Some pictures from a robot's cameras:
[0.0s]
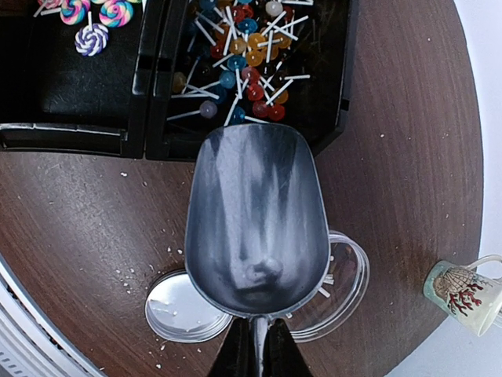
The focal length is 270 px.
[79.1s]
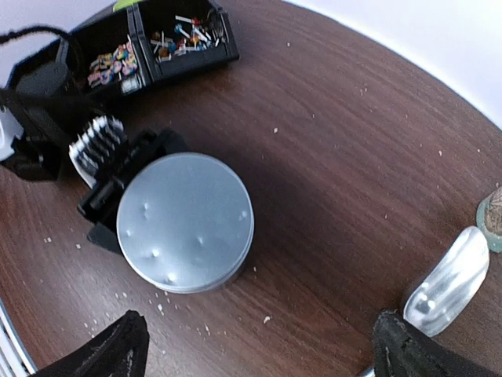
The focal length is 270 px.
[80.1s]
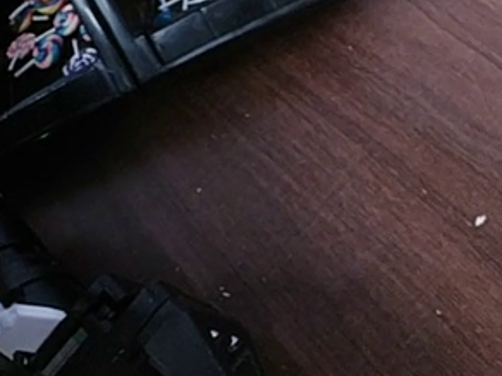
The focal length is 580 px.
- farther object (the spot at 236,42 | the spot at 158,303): The spot at 236,42
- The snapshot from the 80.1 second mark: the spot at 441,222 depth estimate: 23.0 cm
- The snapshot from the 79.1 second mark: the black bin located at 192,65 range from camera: 31.4 cm
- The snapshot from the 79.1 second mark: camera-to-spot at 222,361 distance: 20.6 cm
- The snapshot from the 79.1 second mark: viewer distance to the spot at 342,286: 23.4 cm
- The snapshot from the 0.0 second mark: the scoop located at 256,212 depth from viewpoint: 11.7 cm
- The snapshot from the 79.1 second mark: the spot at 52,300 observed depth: 22.3 cm
